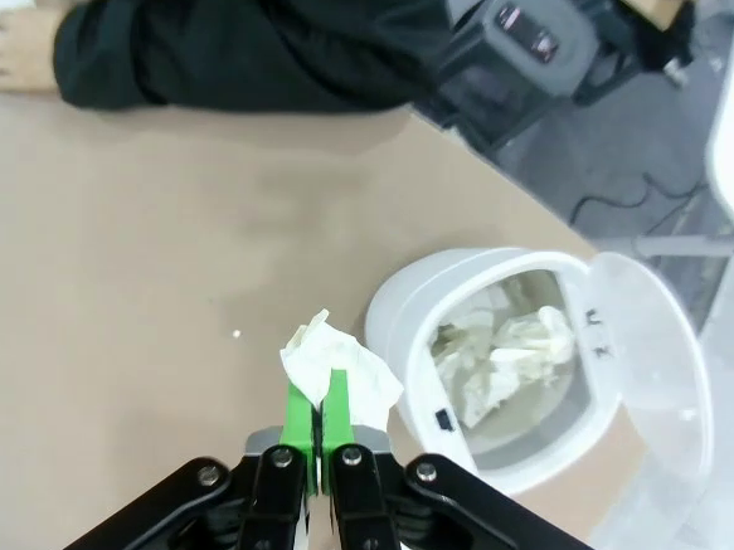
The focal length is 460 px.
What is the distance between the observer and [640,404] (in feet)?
0.672

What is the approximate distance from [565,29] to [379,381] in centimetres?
104.0

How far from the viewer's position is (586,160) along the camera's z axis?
1.350 m

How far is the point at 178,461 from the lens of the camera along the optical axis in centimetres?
33.4

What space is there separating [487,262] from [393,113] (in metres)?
0.162

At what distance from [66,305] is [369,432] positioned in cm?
30.7

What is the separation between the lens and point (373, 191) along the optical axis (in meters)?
0.344

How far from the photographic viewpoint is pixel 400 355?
0.236m

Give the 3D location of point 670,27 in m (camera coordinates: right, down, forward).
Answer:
(0.745, -0.618, 0.827)

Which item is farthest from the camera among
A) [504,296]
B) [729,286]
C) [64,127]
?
[729,286]

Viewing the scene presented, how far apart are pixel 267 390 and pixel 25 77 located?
329 mm

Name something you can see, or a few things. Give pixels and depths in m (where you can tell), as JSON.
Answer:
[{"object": "open white bin", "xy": [460, 261]}, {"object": "table", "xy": [146, 234], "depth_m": 0.318}]

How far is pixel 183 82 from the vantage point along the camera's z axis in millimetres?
279

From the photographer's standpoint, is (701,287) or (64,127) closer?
(64,127)

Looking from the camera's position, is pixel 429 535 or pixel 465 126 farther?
pixel 465 126

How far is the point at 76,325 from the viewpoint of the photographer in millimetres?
313

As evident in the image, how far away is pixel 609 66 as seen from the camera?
121.5 cm

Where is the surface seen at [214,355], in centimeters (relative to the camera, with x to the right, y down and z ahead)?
(-11.7, 6.1, 33.3)
